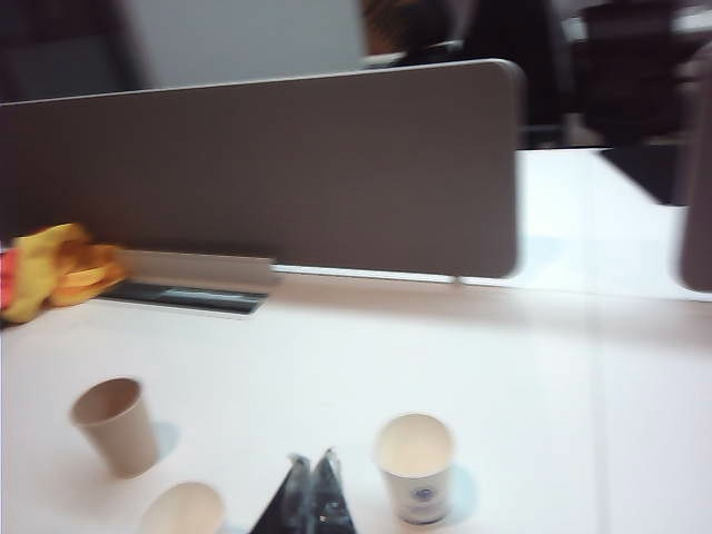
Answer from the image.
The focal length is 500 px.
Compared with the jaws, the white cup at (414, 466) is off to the right.
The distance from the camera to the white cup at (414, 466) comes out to 0.497 m.
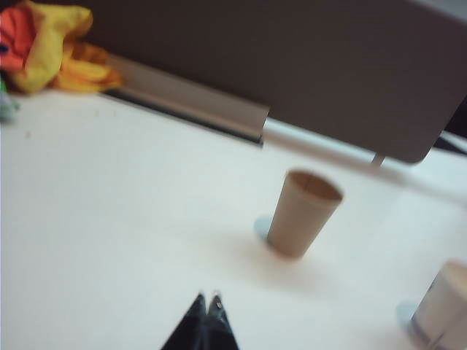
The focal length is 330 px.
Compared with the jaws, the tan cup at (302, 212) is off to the right.
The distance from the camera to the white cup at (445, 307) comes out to 0.342 m.
